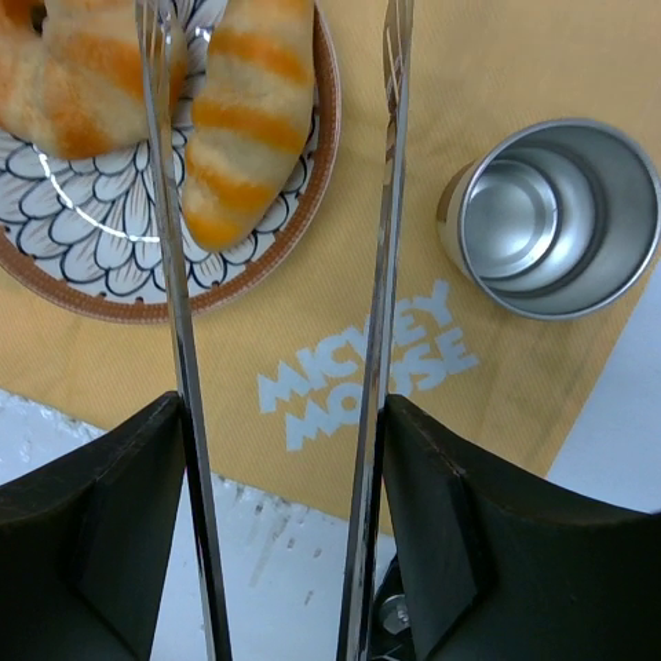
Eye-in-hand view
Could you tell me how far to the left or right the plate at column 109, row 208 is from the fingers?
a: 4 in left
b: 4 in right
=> a
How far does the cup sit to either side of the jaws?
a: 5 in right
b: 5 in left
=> a
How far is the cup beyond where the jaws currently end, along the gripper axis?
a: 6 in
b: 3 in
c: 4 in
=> a
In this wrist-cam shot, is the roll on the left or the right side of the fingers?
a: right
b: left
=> b
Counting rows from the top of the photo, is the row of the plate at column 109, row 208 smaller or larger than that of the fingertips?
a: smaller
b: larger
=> a
